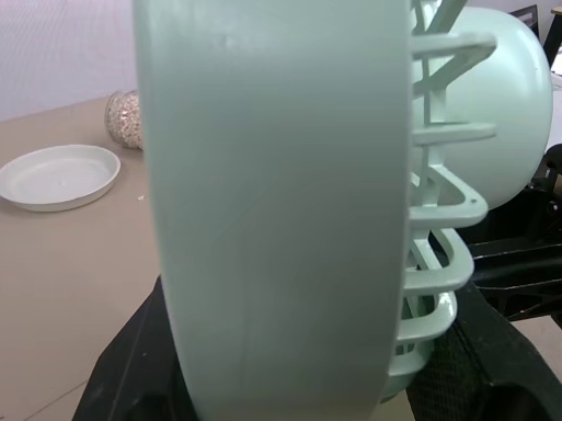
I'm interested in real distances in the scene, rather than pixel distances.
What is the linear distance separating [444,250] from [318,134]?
3.3 centimetres

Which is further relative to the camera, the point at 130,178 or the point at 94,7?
the point at 94,7

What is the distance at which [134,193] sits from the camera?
1.298 feet

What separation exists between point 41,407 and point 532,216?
0.243 m

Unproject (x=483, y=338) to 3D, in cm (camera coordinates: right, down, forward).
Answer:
(3.0, 1.9, 6.2)

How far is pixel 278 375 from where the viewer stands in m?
0.057

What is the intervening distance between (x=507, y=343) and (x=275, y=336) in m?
0.034

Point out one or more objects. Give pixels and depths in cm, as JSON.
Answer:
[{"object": "white dish", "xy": [57, 177], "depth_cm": 39.8}]

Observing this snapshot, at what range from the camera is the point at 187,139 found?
0.166 feet

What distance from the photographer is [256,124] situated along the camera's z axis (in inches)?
1.99

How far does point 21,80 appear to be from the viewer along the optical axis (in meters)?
0.606

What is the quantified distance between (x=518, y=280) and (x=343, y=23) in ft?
0.306

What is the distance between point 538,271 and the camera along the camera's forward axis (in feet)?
0.375

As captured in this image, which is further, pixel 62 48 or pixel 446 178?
pixel 62 48

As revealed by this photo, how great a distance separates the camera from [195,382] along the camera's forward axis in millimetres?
57

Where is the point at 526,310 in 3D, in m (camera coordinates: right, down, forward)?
(0.070, 0.029, 0.121)

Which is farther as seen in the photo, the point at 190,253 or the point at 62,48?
the point at 62,48

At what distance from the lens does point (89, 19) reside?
2.099ft
